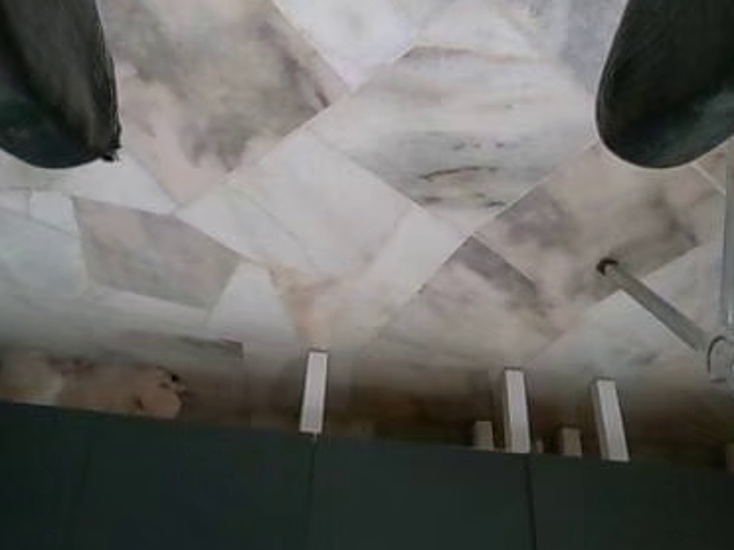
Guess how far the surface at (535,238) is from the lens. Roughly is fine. 122 centimeters
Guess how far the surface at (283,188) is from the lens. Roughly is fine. 114 centimeters
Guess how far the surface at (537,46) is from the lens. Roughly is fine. 92 centimeters
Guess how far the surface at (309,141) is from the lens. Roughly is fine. 106 centimeters
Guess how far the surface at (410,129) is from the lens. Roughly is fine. 104 centimeters
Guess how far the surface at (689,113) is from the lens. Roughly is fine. 9 centimeters
